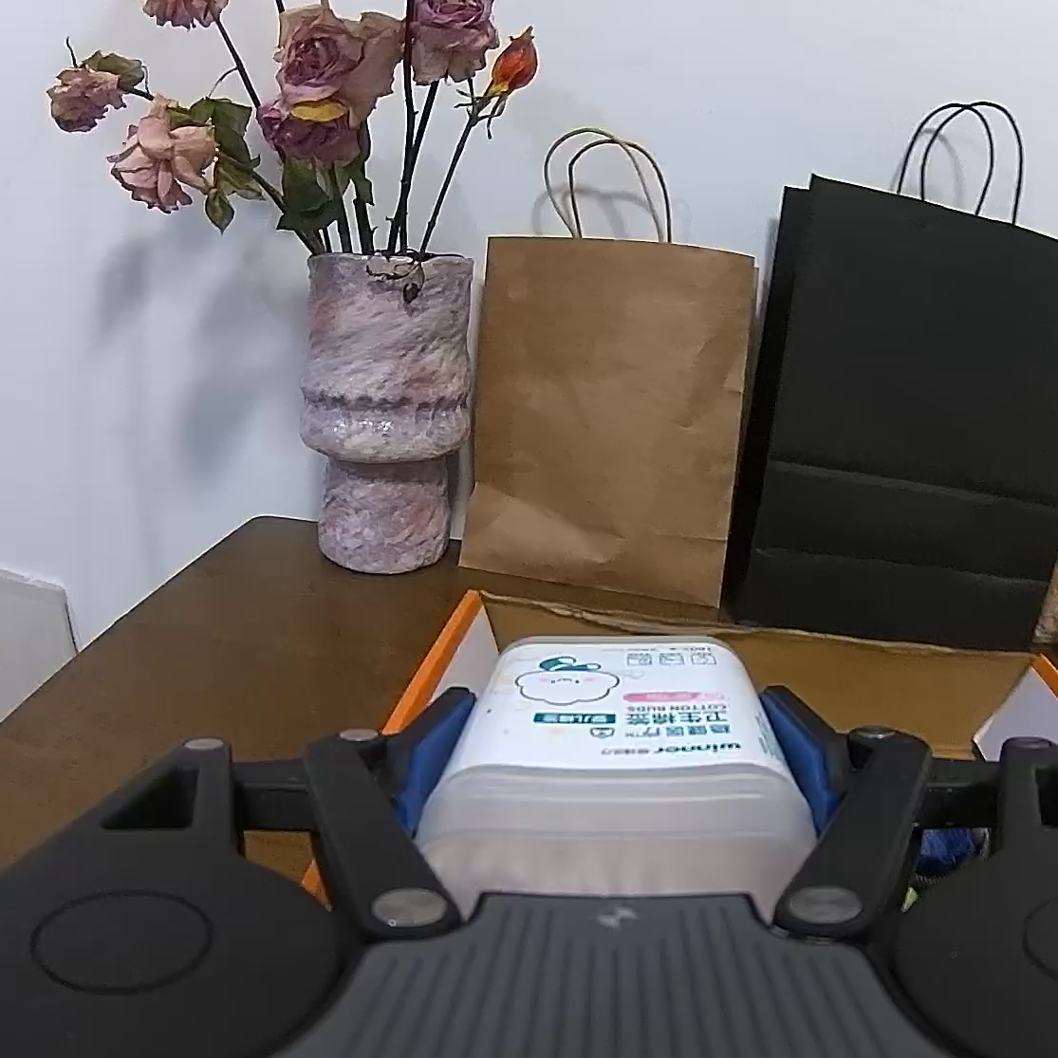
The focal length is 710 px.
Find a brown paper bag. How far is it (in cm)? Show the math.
Pixel: (610, 357)
Opposite edges: (478, 348), (743, 377)
Apparent size = √((743 - 478)² + (377 - 348)²) = 267 px
Physical size ≈ 20.6 cm
Depth = focal length · physical size / apparent size = 710 · 20.6 / 267 = 54.8 cm
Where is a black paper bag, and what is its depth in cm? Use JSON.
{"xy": [932, 344], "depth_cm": 44.7}
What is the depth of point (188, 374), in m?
0.594
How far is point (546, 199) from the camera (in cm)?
53.0
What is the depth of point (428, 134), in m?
0.512
